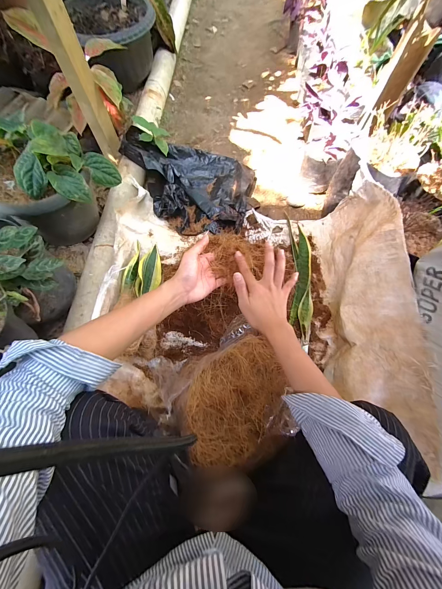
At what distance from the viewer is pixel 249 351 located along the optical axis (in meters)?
0.505

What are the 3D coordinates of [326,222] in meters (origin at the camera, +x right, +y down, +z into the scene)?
(0.335, -0.228, 0.785)

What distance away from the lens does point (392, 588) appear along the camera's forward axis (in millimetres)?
182

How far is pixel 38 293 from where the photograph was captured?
19.02 inches

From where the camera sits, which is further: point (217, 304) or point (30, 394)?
point (217, 304)

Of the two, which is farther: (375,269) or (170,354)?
(170,354)

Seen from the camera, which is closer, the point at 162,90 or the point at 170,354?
the point at 170,354

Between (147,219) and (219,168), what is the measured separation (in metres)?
0.318

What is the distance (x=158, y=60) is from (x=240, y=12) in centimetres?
84.5

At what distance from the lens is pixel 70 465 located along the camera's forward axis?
0.229 meters

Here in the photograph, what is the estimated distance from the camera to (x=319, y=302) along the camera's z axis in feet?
2.313

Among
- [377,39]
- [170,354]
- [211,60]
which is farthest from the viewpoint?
[211,60]

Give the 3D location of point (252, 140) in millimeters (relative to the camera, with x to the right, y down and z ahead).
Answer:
(128, -623, 996)

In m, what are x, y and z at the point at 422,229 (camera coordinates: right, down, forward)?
(0.489, -0.158, 0.598)

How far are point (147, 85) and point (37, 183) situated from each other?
745 millimetres

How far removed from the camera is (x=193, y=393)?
1.542ft

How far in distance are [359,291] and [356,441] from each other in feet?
1.302

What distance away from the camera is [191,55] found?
1217 millimetres

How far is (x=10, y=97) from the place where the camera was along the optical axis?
849 mm

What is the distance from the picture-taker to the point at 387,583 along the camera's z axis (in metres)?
0.185

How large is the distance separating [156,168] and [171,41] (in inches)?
29.99

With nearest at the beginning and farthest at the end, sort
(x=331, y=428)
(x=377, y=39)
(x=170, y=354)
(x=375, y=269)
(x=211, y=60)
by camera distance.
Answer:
(x=331, y=428) → (x=375, y=269) → (x=170, y=354) → (x=377, y=39) → (x=211, y=60)

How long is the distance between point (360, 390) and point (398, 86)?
0.879 meters
